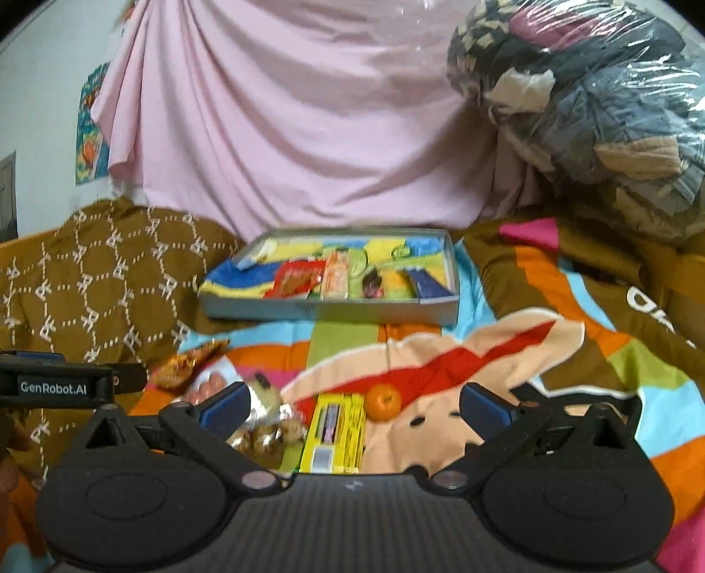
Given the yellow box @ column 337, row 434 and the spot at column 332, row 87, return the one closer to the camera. yellow box @ column 337, row 434
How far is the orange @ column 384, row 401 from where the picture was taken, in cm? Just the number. 29.8
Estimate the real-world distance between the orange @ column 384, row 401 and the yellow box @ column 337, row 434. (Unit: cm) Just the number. 5.5
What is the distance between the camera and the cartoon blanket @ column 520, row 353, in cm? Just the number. 28.2
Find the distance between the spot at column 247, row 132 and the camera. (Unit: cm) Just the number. 58.0
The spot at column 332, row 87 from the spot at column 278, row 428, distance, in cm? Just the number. 60.6
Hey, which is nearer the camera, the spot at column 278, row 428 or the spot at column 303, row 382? spot at column 278, row 428
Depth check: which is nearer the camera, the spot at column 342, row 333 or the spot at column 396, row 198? spot at column 342, row 333
